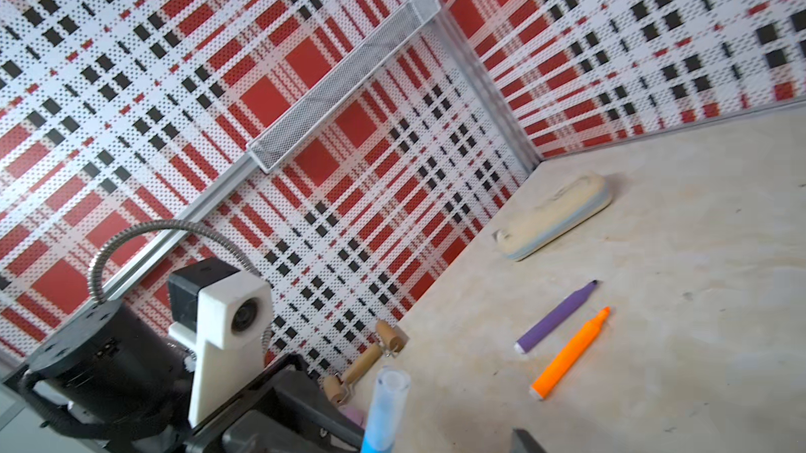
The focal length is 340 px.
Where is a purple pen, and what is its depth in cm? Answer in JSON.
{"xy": [576, 298], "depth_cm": 40.6}
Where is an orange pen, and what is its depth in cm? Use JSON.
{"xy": [590, 330], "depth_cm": 36.1}
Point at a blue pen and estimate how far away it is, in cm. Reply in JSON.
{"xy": [392, 384], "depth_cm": 14.9}
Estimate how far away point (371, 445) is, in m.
0.161
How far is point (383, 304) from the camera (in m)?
0.788
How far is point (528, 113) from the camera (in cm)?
77.1
